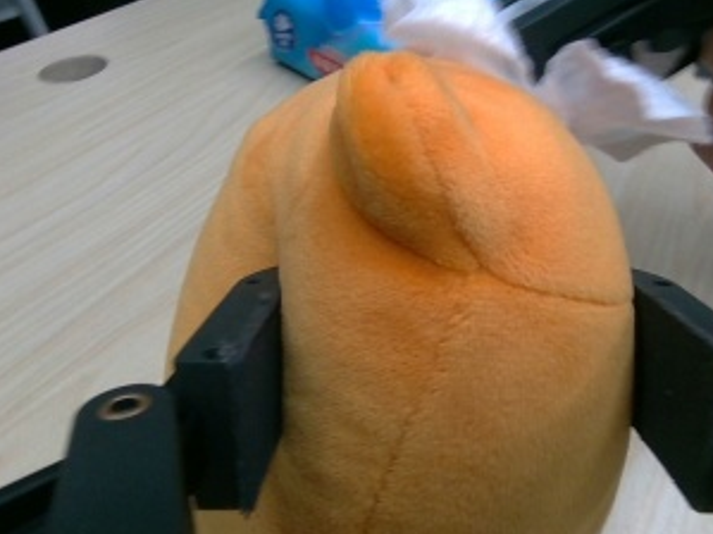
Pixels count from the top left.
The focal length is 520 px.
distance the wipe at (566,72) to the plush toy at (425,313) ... 7.5 centimetres
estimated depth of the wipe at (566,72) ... 11.3 centimetres
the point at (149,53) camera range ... 43.7 centimetres
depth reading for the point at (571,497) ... 7.6 centimetres
